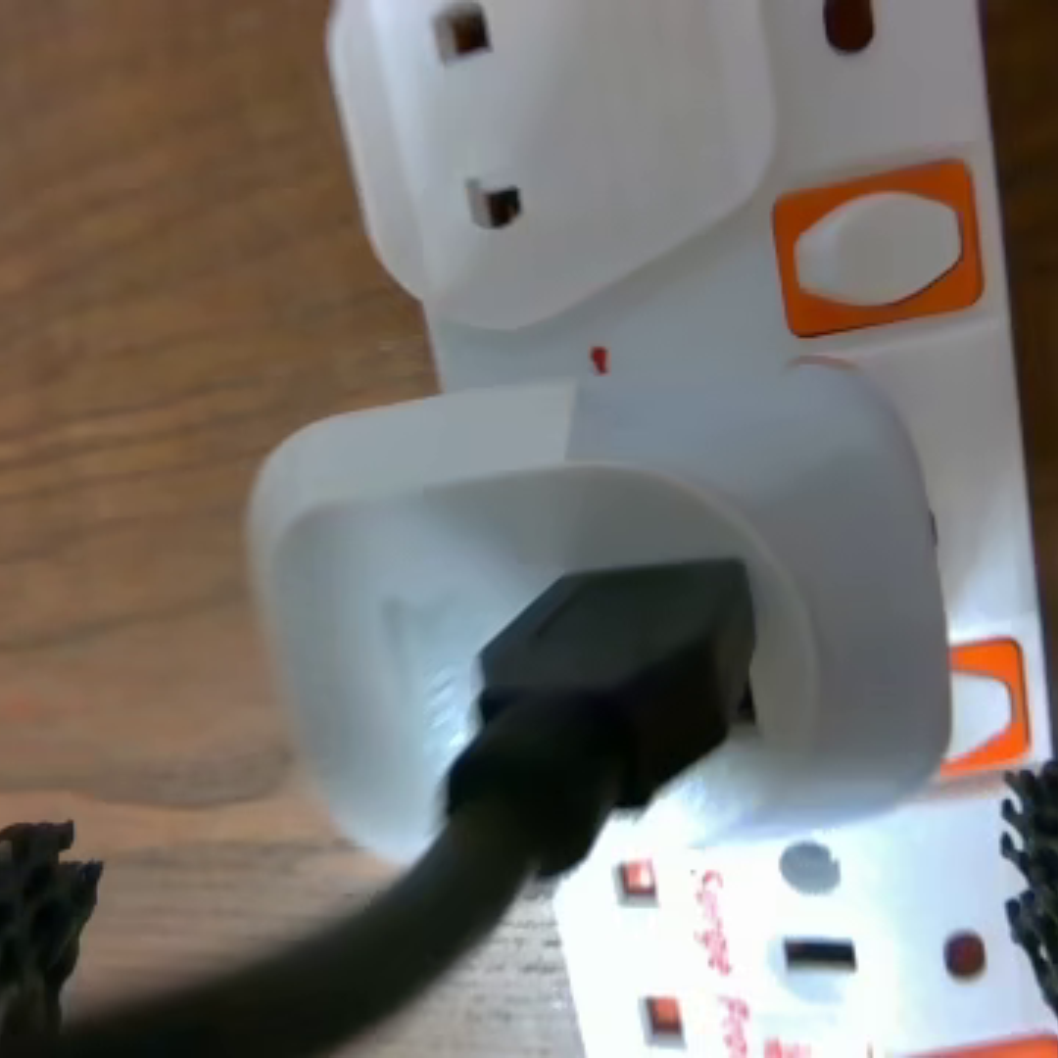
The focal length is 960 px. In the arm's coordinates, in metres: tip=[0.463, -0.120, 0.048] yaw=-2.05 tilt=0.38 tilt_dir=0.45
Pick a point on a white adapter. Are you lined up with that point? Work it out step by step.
White adapter: pixel (401, 648)
Where the gripper would land: (622, 674)
Offset right in the image ~ -0.011 m
Offset up in the image ~ 0.023 m
Image right, in the arm's axes = (cos(yaw), sin(yaw)) = (cos(-2.05), sin(-2.05)) = (-0.461, -0.887)
Image up, in the arm's axes = (-sin(yaw), cos(yaw)) = (0.887, -0.461)
Move = offset right * image right + offset up * image up = -0.011 * (-0.461, -0.887) + 0.023 * (0.887, -0.461) = (0.025, -0.001) m
Target = tip + move = (0.463, -0.120) + (0.025, -0.001) = (0.488, -0.121) m
Distance to move = sqrt(0.025**2 + (-0.001)**2) = 0.025 m
Lined up (within 0.02 m)? 0.025 >= 0.02, so no
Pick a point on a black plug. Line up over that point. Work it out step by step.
Black plug: pixel (624, 662)
Where the gripper would land: (622, 674)
Offset right in the image ~ 0.016 m
Offset up in the image ~ 0.033 m
Image right, in the arm's axes = (cos(yaw), sin(yaw)) = (cos(-2.05), sin(-2.05)) = (-0.461, -0.887)
Image up, in the arm's axes = (-sin(yaw), cos(yaw)) = (0.887, -0.461)
Move = offset right * image right + offset up * image up = 0.016 * (-0.461, -0.887) + 0.033 * (0.887, -0.461) = (0.022, -0.029) m
Target = tip + move = (0.463, -0.120) + (0.022, -0.029) = (0.485, -0.149) m
Distance to move = sqrt(0.022**2 + (-0.029)**2) = 0.036 m
Lined up to begin with (within 0.02 m)? 0.036 >= 0.02, so no
